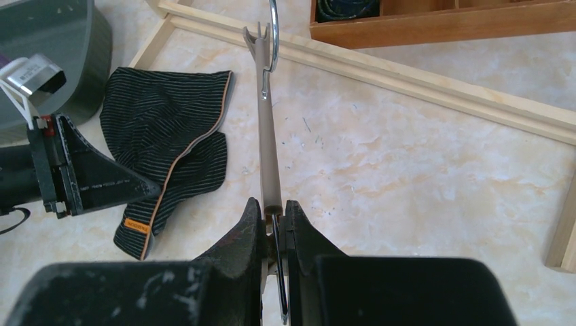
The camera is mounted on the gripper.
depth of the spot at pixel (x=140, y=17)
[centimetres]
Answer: About 52.6 cm.
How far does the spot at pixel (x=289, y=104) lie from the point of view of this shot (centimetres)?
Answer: 40.2 cm or so.
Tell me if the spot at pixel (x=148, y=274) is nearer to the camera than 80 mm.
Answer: Yes
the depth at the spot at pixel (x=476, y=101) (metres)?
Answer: Maybe 0.324 m.
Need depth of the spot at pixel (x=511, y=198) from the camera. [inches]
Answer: The depth is 12.1 in.
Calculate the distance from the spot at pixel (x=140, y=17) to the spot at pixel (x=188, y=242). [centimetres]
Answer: roughly 42.0 cm
